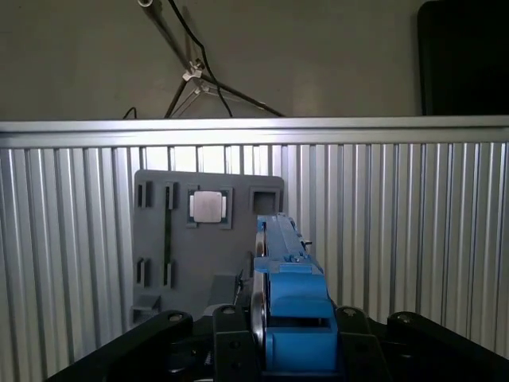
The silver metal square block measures 4.3 cm across.
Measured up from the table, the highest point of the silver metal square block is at 1.9 cm.
